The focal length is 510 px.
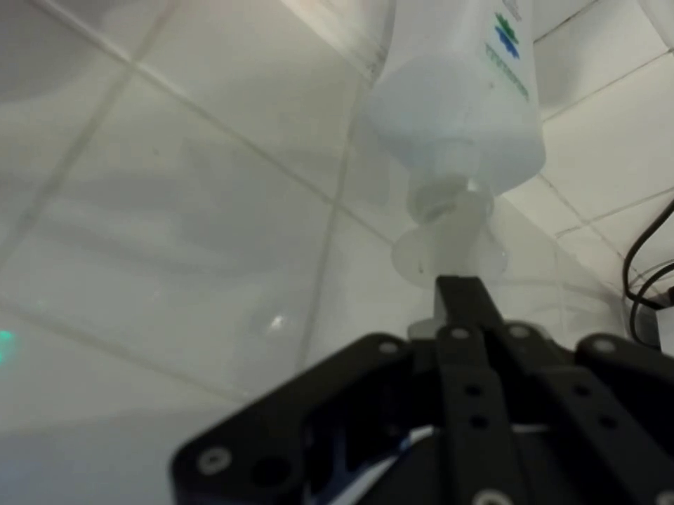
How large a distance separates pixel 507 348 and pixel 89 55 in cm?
19.0

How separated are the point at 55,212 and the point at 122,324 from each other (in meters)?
0.044

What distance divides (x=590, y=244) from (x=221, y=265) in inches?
13.34

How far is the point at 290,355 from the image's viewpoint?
0.718 ft

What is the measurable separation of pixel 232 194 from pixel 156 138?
37mm

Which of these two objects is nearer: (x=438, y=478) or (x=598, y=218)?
(x=438, y=478)

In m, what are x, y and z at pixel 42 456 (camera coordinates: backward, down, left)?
(-0.154, 0.059, 0.084)

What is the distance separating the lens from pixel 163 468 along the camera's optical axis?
0.568 ft

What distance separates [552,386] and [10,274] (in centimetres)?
15.8

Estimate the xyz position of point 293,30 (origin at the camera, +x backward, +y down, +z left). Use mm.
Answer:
(-295, -126, 24)

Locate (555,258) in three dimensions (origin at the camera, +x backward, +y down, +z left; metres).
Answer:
(-0.420, 0.005, -0.183)

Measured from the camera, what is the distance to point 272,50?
27.7cm

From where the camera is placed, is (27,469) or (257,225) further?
(257,225)

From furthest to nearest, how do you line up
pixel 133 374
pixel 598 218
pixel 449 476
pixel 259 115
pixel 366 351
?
1. pixel 598 218
2. pixel 259 115
3. pixel 133 374
4. pixel 366 351
5. pixel 449 476

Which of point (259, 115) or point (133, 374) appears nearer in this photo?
point (133, 374)

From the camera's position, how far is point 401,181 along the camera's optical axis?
1.017ft

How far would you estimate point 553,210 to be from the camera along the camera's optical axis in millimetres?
401

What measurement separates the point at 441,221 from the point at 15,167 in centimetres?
14.3

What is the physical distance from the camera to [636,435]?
0.268 ft

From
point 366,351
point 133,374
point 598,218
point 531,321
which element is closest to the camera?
point 366,351

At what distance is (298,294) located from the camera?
0.763 feet

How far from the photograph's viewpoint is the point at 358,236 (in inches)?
10.63

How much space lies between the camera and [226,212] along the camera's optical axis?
222mm
